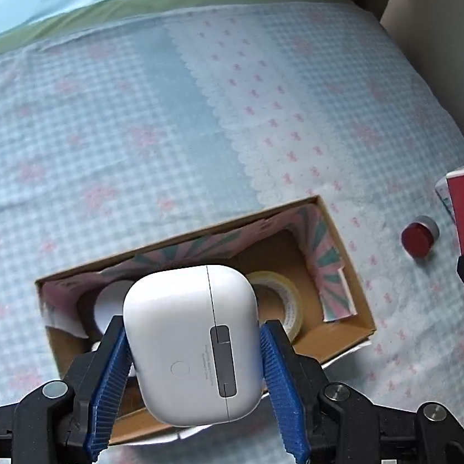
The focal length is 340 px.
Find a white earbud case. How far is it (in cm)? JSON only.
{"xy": [192, 343], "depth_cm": 9.5}
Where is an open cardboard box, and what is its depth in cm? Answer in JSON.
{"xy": [340, 268], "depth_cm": 35.4}
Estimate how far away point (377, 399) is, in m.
0.391
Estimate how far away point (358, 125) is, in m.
0.509
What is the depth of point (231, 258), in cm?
42.8
